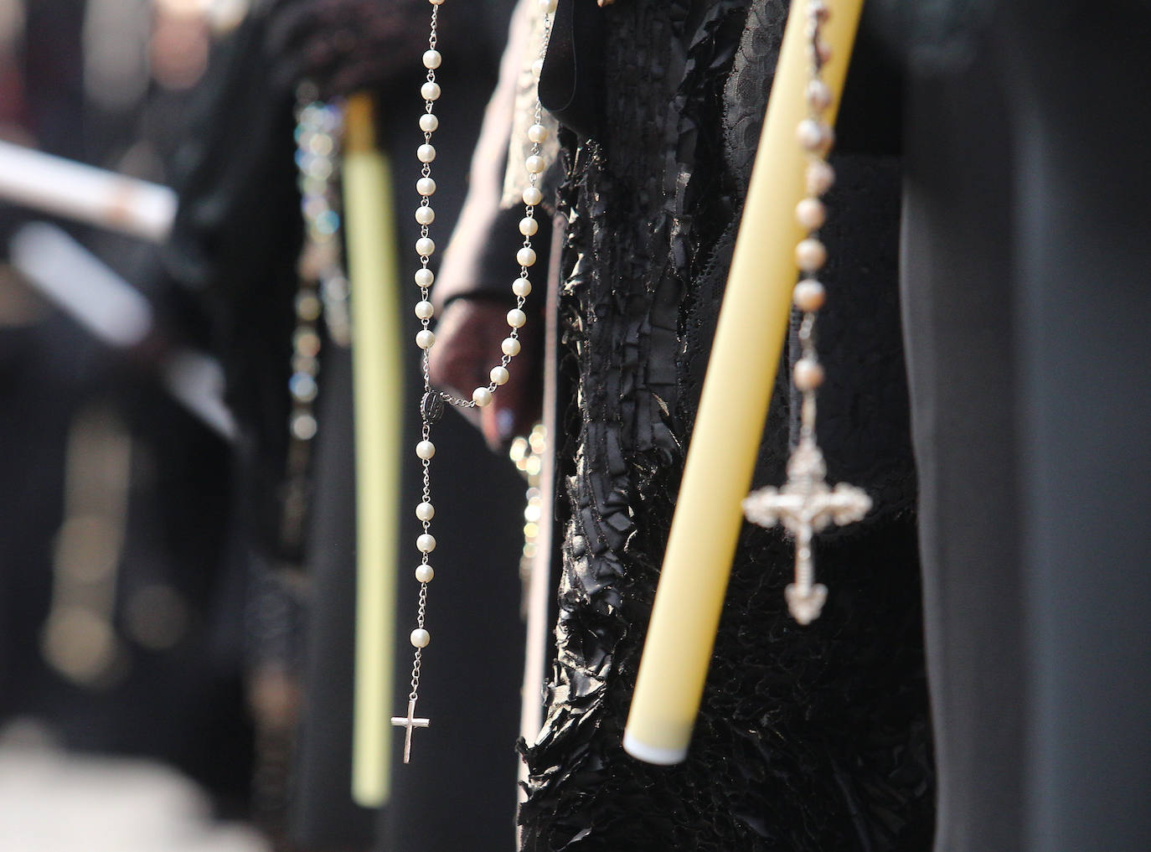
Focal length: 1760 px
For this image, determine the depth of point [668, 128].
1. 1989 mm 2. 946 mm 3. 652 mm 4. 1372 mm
3
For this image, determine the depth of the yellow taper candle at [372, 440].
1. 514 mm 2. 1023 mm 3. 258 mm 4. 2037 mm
2
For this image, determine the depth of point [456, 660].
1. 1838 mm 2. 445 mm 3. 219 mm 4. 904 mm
4
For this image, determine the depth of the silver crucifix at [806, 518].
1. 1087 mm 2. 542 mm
2
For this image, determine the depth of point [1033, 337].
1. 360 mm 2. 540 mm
2
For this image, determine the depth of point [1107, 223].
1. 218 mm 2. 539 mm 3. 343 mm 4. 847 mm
2
